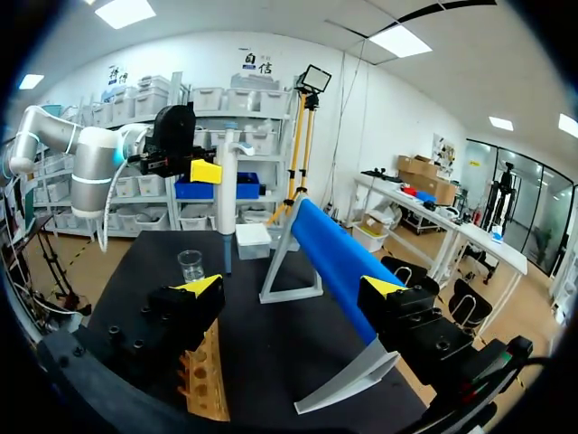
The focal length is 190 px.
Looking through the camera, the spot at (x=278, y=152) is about 218 cm away.
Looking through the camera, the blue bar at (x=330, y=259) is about 23 cm away.
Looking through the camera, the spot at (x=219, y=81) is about 177 cm away.
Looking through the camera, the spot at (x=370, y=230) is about 211 cm away.
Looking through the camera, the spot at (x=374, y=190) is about 211 cm away.
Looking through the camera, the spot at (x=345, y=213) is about 299 cm away.
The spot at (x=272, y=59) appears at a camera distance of 182 cm.
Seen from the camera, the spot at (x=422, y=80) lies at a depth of 208 cm.
